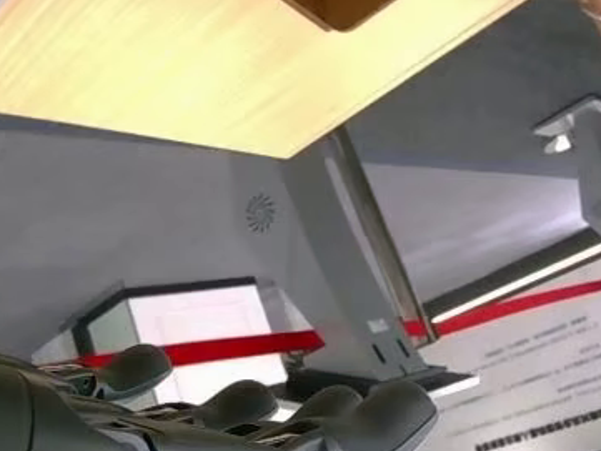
Pick the farther one: the spot at (335, 258) or the spot at (55, 346). Answer: spot at (55, 346)
So how far is the spot at (340, 270) from the spot at (335, 258) in m? Answer: 0.03
Distance of the spot at (340, 270) from the lens in m? Answer: 1.61
Estimate the real-world distance between the spot at (55, 346) and the spot at (332, 20). Give it in m. Answer: 3.84
